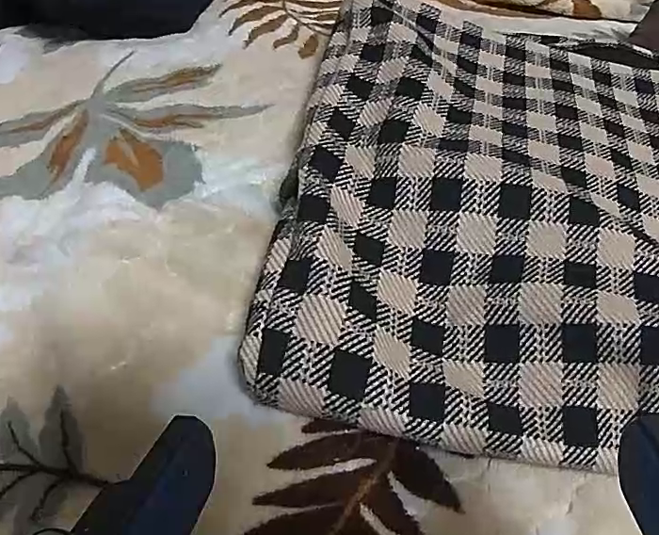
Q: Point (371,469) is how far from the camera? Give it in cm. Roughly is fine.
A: about 17 centimeters
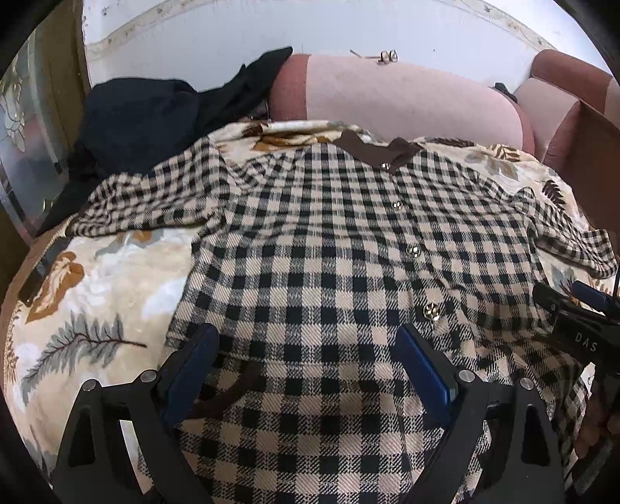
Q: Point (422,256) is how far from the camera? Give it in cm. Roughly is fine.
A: about 22 centimeters
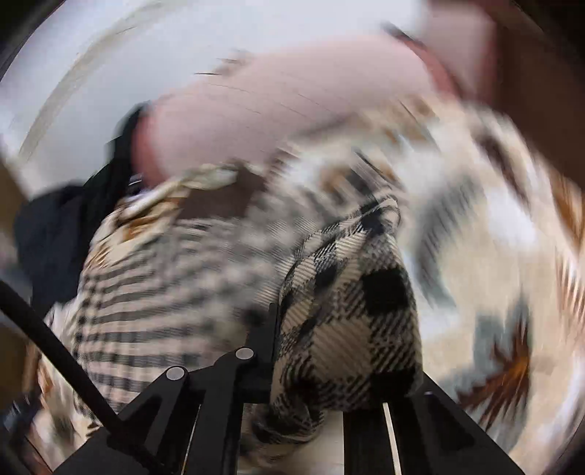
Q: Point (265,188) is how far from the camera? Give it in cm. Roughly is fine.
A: about 28 centimeters
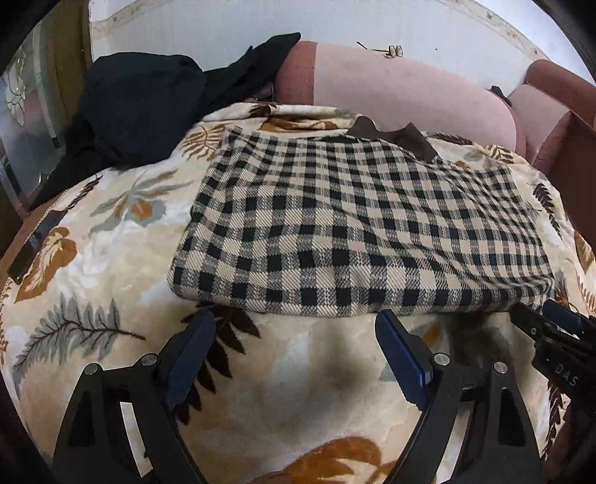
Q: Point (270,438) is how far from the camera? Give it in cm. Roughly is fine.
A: about 10 centimeters
